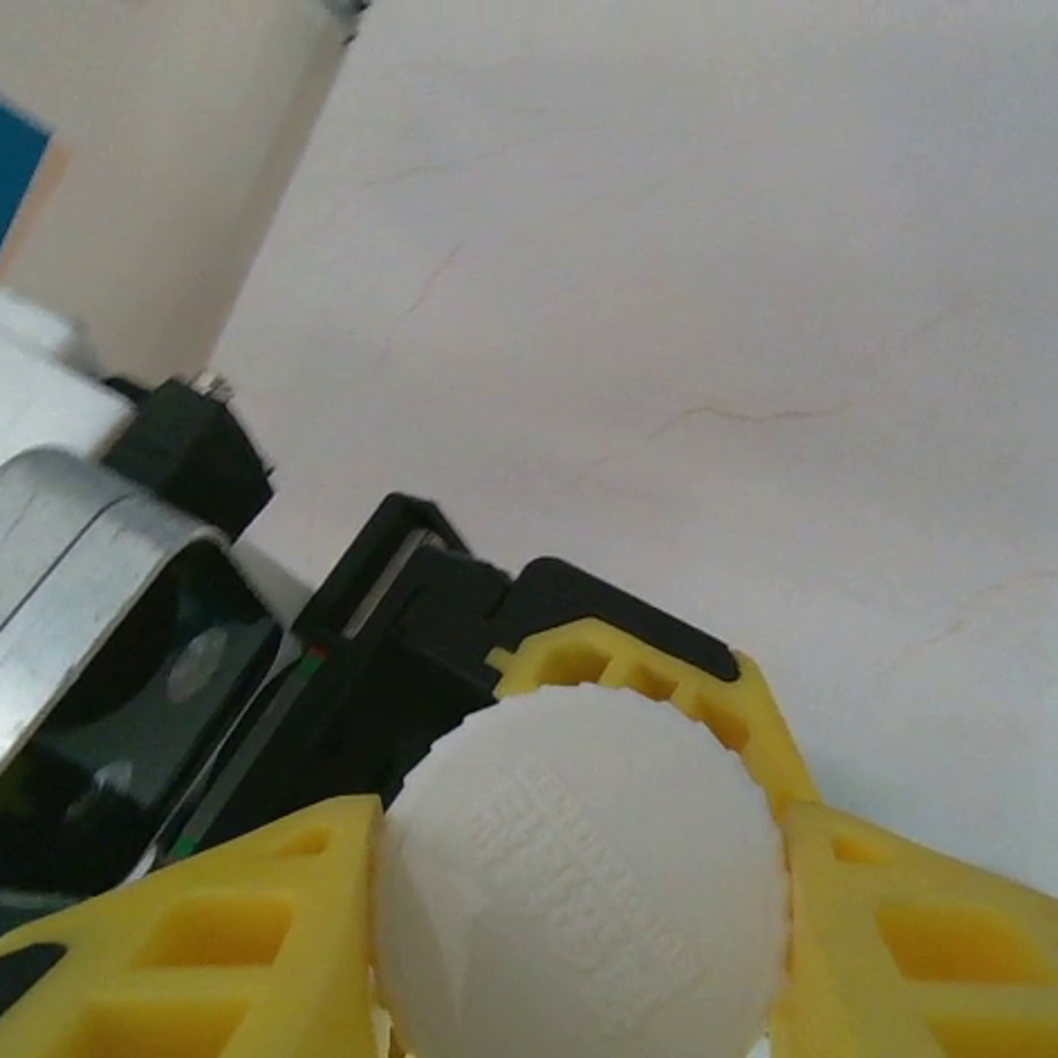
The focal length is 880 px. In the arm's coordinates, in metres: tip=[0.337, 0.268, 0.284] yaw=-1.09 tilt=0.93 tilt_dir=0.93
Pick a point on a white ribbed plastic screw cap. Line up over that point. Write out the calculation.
White ribbed plastic screw cap: pixel (583, 861)
Going straight down, the gripper lands at: (584, 853)
Error right in the image: about 0.007 m
Error up in the image: about 0.000 m
Image right, in the arm's axes = (cos(yaw), sin(yaw)) = (cos(-1.09), sin(-1.09)) = (0.462, -0.887)
Image up, in the arm's axes = (-sin(yaw), cos(yaw)) = (0.887, 0.462)
Move = error right * image right + error up * image up = 0.007 * (0.462, -0.887) + 0.000 * (0.887, 0.462) = (0.003, -0.006) m
New position = tip + move = (0.337, 0.268) + (0.003, -0.006) = (0.340, 0.262) m
Distance to move = sqrt(0.003^2 + (-0.006)^2) = 0.007 m
Lined up to begin with (within 0.02 m)? 0.007 < 0.02, so yes
